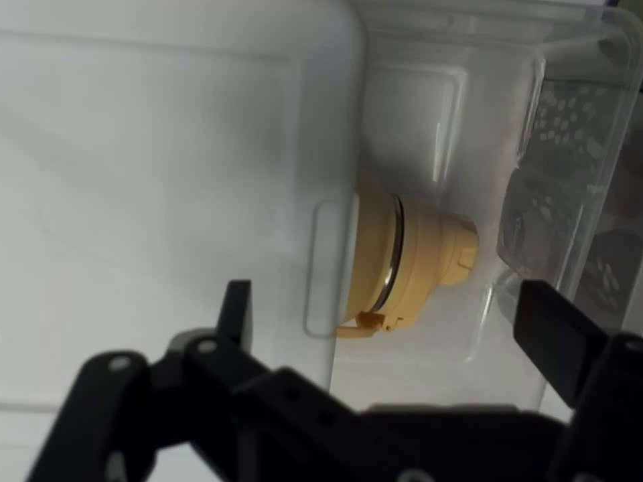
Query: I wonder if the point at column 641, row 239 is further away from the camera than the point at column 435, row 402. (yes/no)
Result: No
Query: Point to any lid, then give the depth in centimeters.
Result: column 416, row 261, 26.0 centimetres
